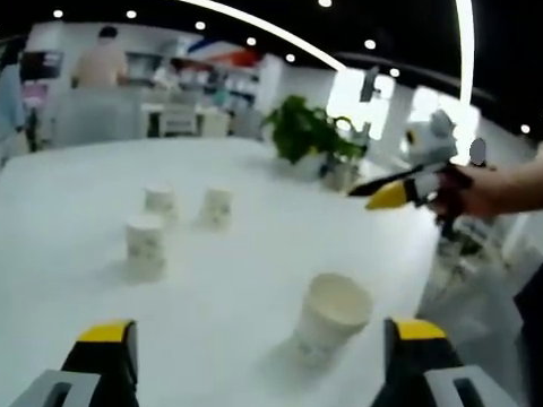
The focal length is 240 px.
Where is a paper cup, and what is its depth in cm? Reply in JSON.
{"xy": [215, 214], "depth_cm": 43.4}
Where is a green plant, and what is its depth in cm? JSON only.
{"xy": [303, 129], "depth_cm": 74.6}
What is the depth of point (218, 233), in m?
0.449
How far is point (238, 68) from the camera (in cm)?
508.9
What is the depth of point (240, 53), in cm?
488.5
